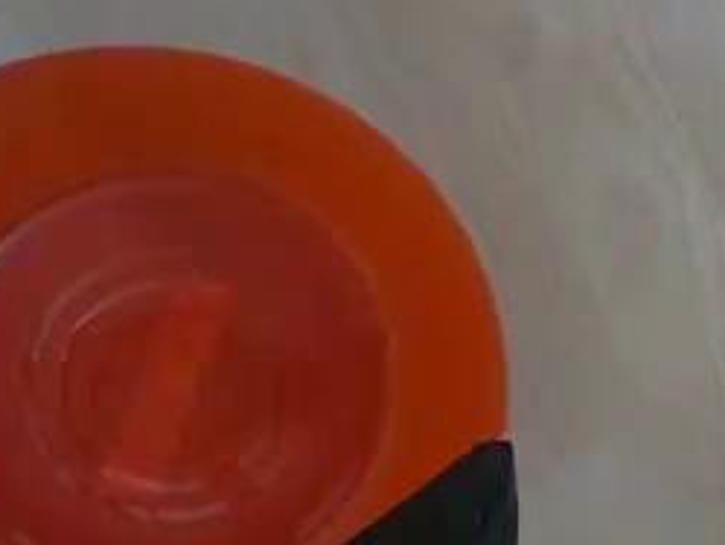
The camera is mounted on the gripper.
What's the distance from my viewpoint to the red bowl near <112, 357>? Answer in a sentence.
The red bowl near <112, 357> sits about 0.209 m away.
point <543, 48> vs point <365, 190>, which is further away
Tell me briefly.
Point <543, 48>, I'd say.
Can you estimate how far the red bowl near <112, 357> is from point <543, 48>? Answer in a sentence.
It's about 0.121 m.
So how far away from us is point <313, 193> in this picture? Tell me briefly.
Approximately 0.198 m.
How far off is point <382, 467> from whoever took this picture? Tell me briefly.
Somewhere near 0.211 m.
Checking: how far is point <382, 467> from point <292, 348>? Tell me briefly.
Roughly 0.033 m in a straight line.
Estimate the camera's range to point <717, 45>. Tell me briefly.
Maybe 0.238 m.
